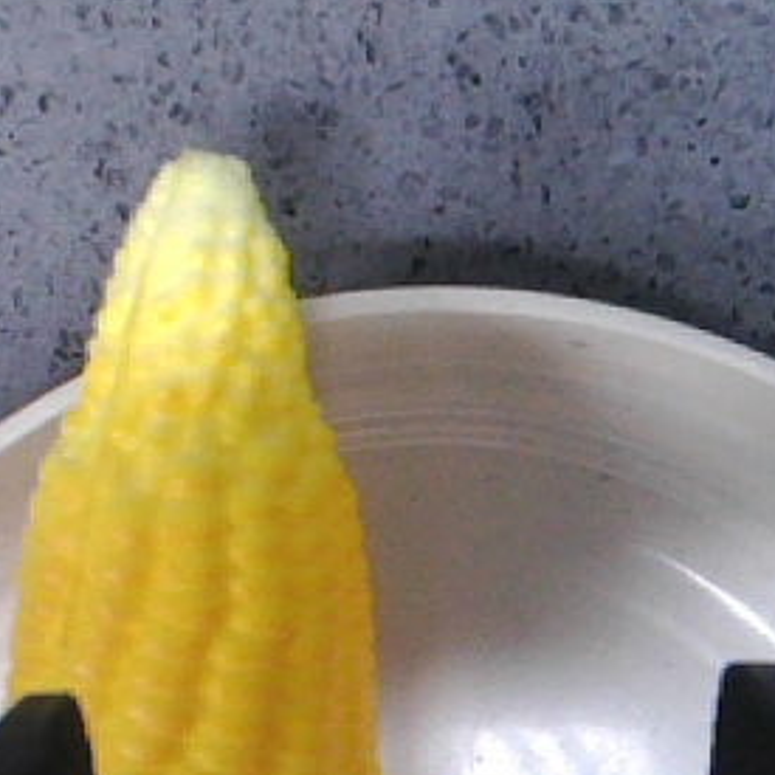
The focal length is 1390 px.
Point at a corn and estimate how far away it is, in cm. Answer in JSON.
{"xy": [193, 570], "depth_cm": 15.1}
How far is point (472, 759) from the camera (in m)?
0.201
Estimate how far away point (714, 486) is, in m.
0.185
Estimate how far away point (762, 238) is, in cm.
20.4
